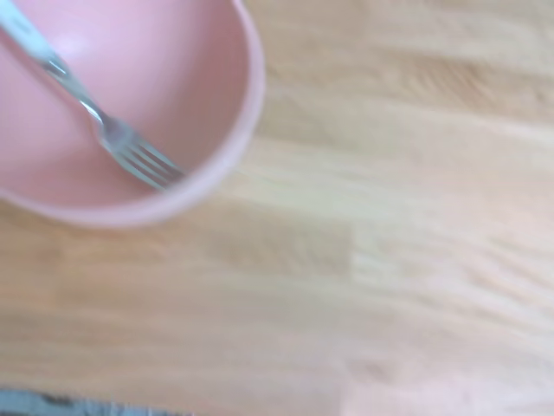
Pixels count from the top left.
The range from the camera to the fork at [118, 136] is 37.1 cm.
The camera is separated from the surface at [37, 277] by 35.9 cm.
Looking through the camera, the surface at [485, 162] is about 40.8 cm away.
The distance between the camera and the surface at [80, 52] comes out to 38.5 cm.
